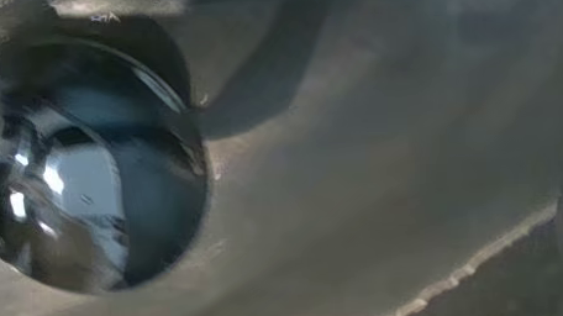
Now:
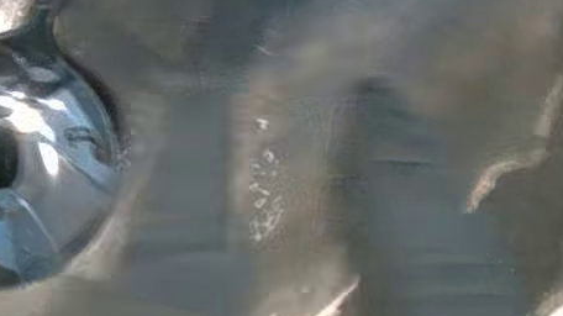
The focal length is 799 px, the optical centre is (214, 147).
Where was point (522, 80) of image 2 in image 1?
out of view
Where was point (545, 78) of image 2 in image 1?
out of view
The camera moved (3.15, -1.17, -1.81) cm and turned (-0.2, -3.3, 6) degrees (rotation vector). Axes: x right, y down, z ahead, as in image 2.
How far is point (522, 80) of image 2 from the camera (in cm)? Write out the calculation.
Same point in image 1: out of view, so can't triangulate
Depth by eye ≈ 18.5 cm
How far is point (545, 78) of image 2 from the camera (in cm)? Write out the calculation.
Same point in image 1: out of view, so can't triangulate
Depth by eye ≈ 18.5 cm
